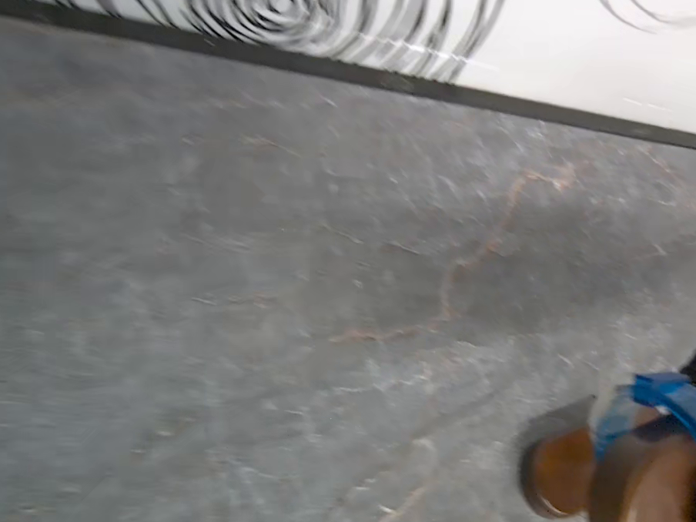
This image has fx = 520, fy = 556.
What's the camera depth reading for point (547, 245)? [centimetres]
37.7 cm, roughly.

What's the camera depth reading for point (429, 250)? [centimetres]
34.8 cm, roughly.

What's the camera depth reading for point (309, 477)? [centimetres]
27.6 cm, roughly.

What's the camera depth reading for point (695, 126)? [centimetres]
51.7 cm, roughly.

